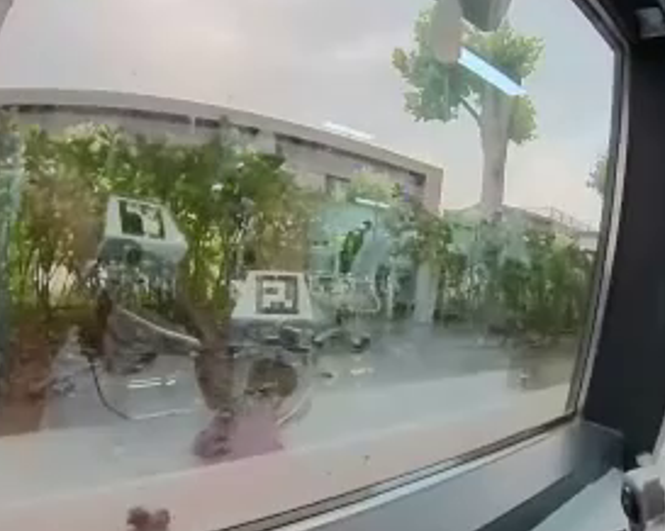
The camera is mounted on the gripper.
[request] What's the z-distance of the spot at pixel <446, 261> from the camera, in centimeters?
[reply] 31.9
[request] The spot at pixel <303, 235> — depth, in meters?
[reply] 0.258
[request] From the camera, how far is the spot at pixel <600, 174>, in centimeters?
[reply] 43.8
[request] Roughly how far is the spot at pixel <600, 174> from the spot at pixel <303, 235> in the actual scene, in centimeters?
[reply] 43.5
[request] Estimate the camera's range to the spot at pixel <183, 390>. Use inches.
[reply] 8.7
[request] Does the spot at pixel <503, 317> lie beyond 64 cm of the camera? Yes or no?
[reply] No.
